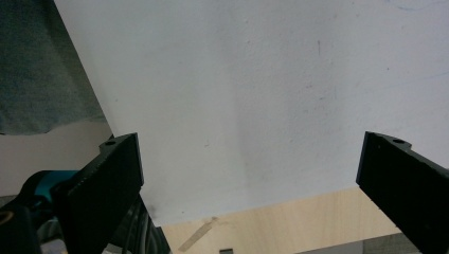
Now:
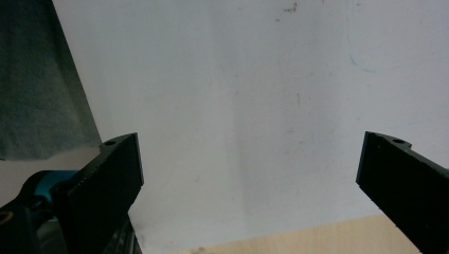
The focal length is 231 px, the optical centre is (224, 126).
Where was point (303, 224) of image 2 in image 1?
[323, 190]
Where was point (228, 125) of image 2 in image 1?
[239, 82]
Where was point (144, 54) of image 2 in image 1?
[138, 1]
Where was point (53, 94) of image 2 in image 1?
[43, 61]
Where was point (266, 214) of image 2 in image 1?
[283, 180]
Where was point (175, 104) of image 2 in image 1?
[177, 60]
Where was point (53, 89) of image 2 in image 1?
[42, 55]
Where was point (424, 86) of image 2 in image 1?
out of view
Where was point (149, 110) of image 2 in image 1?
[149, 69]
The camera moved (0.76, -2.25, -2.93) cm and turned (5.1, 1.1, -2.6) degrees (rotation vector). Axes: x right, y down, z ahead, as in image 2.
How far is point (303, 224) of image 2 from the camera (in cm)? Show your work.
Same point in image 1: (323, 190)
Lens distortion: small
Without the rotation = (323, 190) rotated by (-5.1, -1.1, 2.6) degrees = (317, 217)
Parallax in x = 317 - 303 = 14 px
Pixels from centre = 317 - 224 = 93 px
Depth = (focal length · move right - pixels from centre · move ahead) / parallax = (231 · 0.76 - 93 · (-2.93)) / 14 = (175.56 - (-272.49)) / 14 = 448.05 / 14 = 32.0 cm
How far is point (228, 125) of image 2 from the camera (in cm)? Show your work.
Same point in image 1: (239, 82)
Lens distortion: small
Without the rotation = (239, 82) rotated by (-5.1, -1.1, 2.6) degrees = (236, 104)
Parallax in y = 104 - 125 = -21 px
Pixels from centre = 104 - 126 = -22 px
Depth = (focal length · move down - pixels from centre · move ahead) / parallax = (231 · (-2.25) - (-22) · (-2.93)) / (-21) = (-519.75 - 64.46) / (-21) = -584.21 / (-21) = 27.8 cm
